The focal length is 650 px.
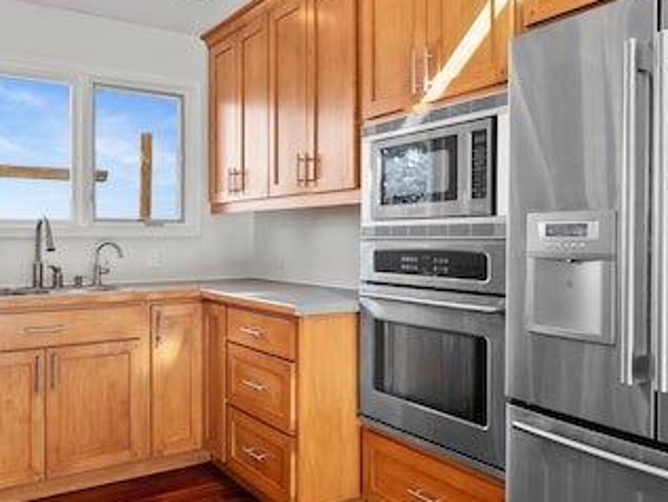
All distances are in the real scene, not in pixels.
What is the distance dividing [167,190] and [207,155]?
33 cm

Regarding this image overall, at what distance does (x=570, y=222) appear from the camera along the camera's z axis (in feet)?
5.44

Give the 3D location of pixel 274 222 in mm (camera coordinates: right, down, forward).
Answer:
(-365, -177, 3964)

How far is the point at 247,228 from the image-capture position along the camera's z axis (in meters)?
4.18

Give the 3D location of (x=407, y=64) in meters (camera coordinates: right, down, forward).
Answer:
(0.27, -0.70, 2.41)

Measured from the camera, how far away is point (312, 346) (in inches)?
102

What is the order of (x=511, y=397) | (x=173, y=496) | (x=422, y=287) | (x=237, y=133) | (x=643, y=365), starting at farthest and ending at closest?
(x=237, y=133), (x=173, y=496), (x=422, y=287), (x=511, y=397), (x=643, y=365)

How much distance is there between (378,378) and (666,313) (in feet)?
4.31

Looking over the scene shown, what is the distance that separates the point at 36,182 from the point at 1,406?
4.13 feet

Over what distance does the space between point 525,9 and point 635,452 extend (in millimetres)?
1272

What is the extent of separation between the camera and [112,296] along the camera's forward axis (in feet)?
9.97

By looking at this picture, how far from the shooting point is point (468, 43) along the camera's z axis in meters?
2.14

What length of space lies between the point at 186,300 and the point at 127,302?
1.00 feet

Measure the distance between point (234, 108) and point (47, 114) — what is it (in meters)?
1.03

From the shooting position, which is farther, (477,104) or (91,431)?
(91,431)

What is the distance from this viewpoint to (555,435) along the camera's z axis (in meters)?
1.74

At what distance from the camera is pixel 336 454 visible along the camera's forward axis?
8.69 feet

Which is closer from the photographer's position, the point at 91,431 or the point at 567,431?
the point at 567,431

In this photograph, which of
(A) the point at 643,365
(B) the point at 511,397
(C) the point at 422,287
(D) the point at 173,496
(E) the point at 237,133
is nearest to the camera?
(A) the point at 643,365

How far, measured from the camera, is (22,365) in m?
2.86

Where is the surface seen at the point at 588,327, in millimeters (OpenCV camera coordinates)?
(627, 188, 1619)

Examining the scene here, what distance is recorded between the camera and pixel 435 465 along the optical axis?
90.4 inches
